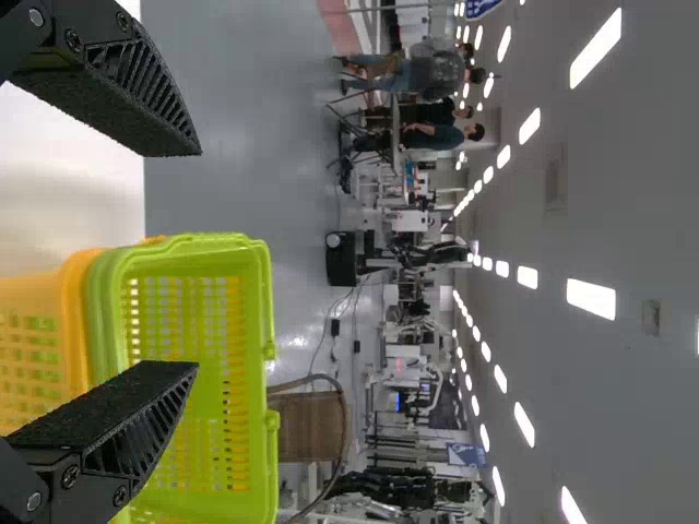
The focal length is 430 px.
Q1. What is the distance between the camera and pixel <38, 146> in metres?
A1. 0.44

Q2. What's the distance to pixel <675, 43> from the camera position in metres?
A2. 2.89

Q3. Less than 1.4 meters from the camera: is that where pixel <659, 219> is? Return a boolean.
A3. False

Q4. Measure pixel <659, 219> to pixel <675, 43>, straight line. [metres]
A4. 1.20

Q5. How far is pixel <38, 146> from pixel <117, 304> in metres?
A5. 0.29

